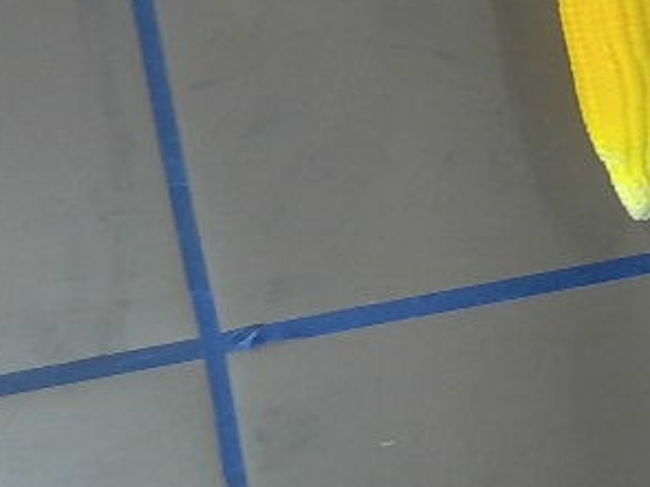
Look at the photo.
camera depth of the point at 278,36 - 46.3 cm
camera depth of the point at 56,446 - 49.8 cm
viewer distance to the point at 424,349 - 48.2 cm
